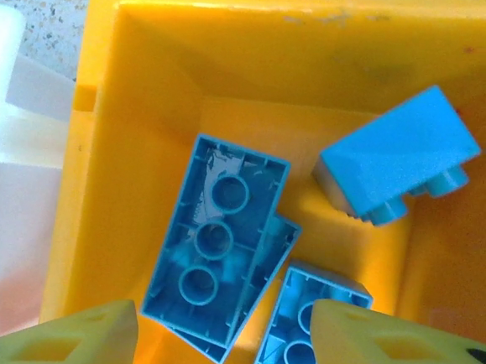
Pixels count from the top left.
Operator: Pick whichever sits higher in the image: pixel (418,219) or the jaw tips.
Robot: Pixel (418,219)
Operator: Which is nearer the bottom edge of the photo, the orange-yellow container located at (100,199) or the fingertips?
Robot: The fingertips
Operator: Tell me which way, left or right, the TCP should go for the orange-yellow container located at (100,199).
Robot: Left
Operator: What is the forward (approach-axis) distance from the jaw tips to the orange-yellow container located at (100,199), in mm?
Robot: 14 mm
